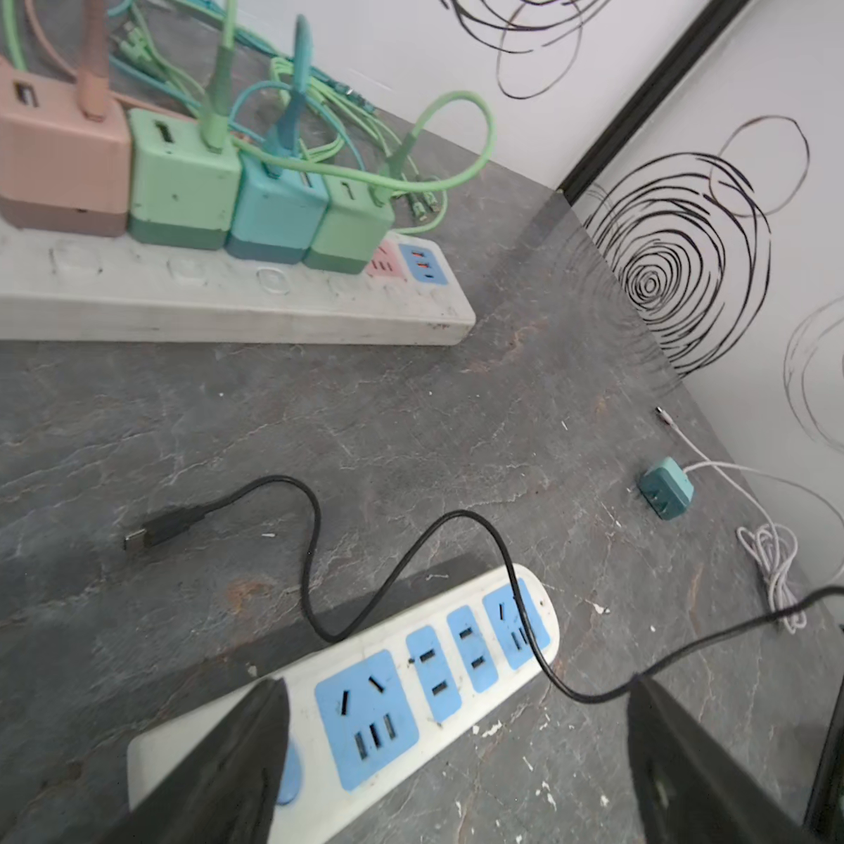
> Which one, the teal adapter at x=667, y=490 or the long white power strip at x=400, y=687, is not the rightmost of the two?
the long white power strip
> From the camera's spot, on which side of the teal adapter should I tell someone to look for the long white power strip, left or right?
left
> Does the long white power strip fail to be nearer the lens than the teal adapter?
no
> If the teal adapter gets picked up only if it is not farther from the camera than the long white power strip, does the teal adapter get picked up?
no
